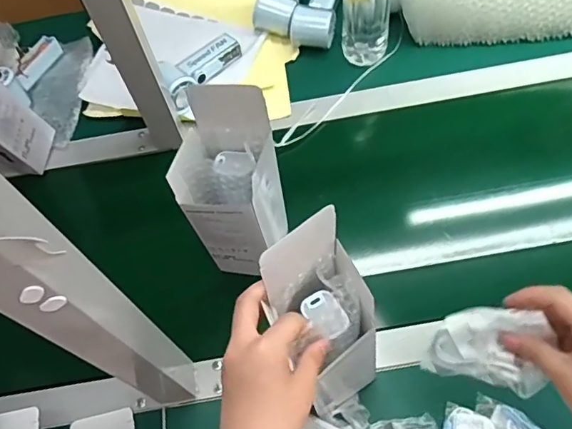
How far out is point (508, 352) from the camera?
390mm

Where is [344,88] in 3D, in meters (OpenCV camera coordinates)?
(0.085, -0.182, 0.731)

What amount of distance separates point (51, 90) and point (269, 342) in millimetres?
610

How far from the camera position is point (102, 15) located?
50.9 centimetres

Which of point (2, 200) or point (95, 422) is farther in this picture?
point (95, 422)

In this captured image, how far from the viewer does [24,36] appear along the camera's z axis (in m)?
0.827

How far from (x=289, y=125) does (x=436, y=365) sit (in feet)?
1.286

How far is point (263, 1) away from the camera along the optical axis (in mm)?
752

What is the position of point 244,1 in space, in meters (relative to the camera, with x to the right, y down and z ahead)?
(-0.068, -0.349, 0.824)

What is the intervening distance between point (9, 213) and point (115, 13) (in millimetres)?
347

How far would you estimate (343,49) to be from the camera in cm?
75.6

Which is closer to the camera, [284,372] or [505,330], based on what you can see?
[284,372]

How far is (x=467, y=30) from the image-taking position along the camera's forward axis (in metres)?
0.725

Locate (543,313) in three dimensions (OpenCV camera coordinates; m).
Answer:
(0.190, 0.072, 0.369)

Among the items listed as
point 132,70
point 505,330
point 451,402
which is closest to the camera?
point 505,330

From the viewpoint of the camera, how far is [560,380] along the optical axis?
0.355m

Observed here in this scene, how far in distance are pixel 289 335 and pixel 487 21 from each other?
57.9cm

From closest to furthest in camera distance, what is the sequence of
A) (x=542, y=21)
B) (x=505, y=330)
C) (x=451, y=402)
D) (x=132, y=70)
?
1. (x=505, y=330)
2. (x=451, y=402)
3. (x=132, y=70)
4. (x=542, y=21)

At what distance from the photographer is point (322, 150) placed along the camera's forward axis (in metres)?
1.167

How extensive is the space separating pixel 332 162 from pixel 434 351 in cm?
79.6

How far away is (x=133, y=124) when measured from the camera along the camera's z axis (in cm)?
73.2

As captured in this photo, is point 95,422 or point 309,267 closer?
point 309,267

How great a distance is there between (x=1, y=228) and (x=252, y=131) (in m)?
0.271
